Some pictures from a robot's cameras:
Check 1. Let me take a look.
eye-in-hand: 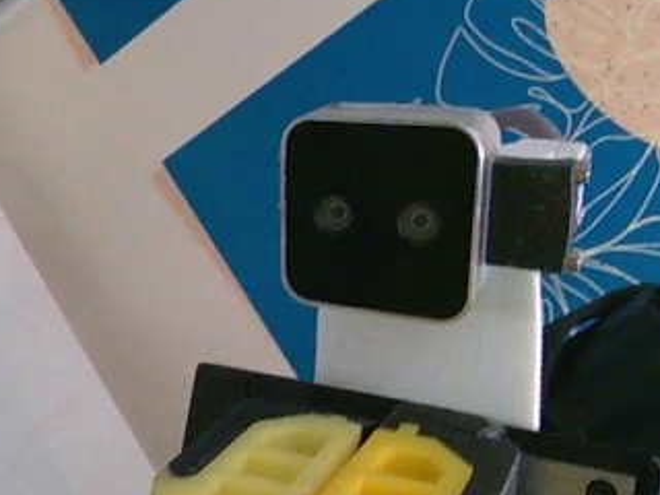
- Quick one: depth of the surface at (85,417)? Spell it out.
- Sixty centimetres
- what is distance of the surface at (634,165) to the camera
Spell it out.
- Sixty-five centimetres
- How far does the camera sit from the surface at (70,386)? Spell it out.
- Sixty-one centimetres
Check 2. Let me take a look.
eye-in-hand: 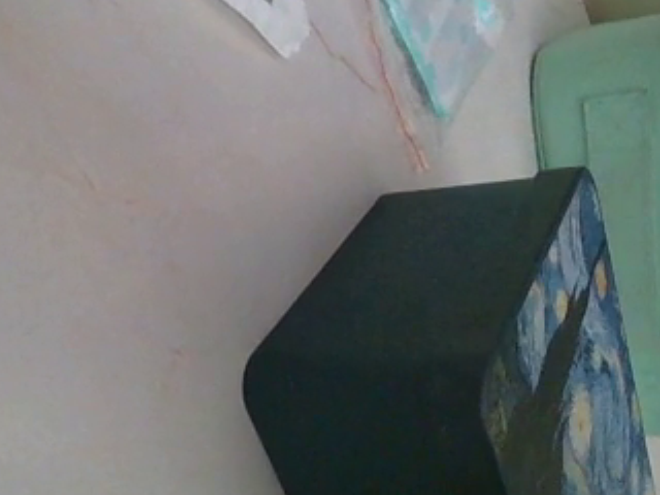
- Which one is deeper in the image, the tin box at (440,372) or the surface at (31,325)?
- The tin box at (440,372)
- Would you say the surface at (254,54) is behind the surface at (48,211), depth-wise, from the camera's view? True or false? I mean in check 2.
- True
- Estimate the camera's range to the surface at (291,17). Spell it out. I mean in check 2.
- Twenty-six centimetres
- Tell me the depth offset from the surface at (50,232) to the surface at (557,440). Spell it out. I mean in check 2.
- Six centimetres
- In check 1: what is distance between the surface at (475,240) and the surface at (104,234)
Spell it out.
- Sixty-one centimetres
